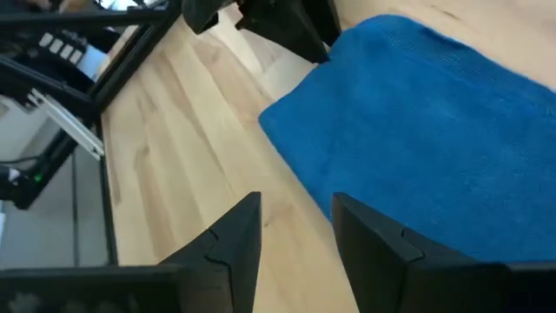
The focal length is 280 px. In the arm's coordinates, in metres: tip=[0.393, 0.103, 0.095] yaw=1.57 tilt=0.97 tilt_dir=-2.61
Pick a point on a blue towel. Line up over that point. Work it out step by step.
Blue towel: pixel (412, 127)
Where the gripper would land: (387, 238)
Offset right in the picture ≈ 0.030 m
Offset up in the picture ≈ 0.074 m
Picture right, in the arm's axes = (cos(yaw), sin(yaw)) = (cos(1.57), sin(1.57)) = (0.001, 1.000)
Picture up, in the arm's axes = (-sin(yaw), cos(yaw)) = (-1.000, 0.001)
Move = offset right × picture right + offset up × picture up = 0.030 × (0.001, 1.000) + 0.074 × (-1.000, 0.001) = (-0.074, 0.030) m
Goal = tip + move = (0.393, 0.103) + (-0.074, 0.030) = (0.319, 0.133) m
Length of the move = √((-0.074)² + 0.030²) = 0.080 m
Lined up before moving (within 0.02 m)? 0.080 ≥ 0.02, so no
